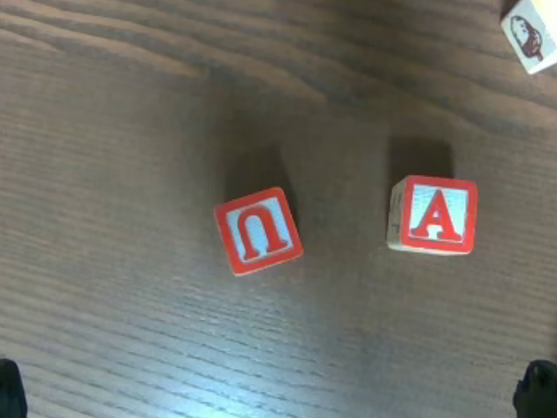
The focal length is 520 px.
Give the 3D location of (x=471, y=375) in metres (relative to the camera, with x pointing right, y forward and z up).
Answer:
(0.087, 0.237, -0.075)

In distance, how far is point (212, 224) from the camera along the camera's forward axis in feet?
0.807

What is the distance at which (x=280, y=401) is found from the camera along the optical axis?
0.237 metres

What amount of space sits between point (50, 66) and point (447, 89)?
0.638ft

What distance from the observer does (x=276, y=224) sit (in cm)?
21.5

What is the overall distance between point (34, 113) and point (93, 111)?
30mm

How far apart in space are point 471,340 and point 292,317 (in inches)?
3.21

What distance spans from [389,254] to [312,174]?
5.2 centimetres

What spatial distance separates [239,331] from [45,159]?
0.125 meters

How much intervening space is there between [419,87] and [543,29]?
2.22 inches

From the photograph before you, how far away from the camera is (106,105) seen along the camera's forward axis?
253 millimetres

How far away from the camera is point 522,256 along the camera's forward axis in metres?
0.243

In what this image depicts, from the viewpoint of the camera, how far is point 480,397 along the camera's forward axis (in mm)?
236

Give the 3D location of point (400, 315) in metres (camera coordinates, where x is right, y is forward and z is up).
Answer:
(0.056, 0.240, -0.049)

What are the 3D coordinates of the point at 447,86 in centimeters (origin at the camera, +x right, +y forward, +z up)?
(8.1, 25.2, 5.9)

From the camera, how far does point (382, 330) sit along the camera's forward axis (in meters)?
0.240

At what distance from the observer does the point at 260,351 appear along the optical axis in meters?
0.239

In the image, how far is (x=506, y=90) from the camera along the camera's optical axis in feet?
0.824
